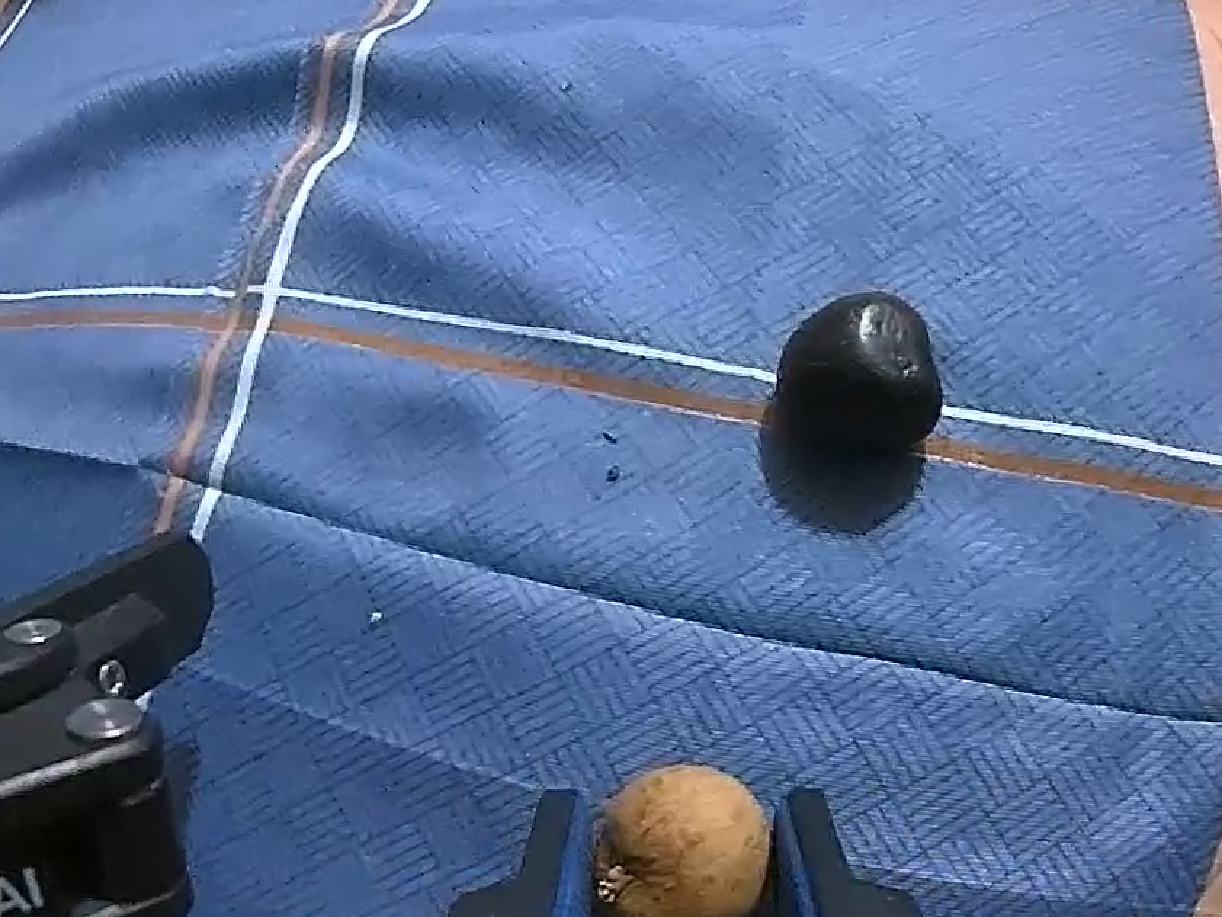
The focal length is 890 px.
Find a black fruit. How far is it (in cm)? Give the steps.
Pixel: (856, 381)
Edges: (845, 295), (862, 462)
Apparent size = √((862 − 845)² + (462 − 295)²) = 168 px
True size ≈ 2.7 cm
Depth = focal length × true size / apparent size = 890 × 2.7 / 168 = 14.3 cm
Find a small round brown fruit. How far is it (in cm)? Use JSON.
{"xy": [683, 858], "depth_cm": 11.4}
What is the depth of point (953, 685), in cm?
13.6
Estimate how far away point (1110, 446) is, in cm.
14.1
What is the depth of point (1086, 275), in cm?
14.6
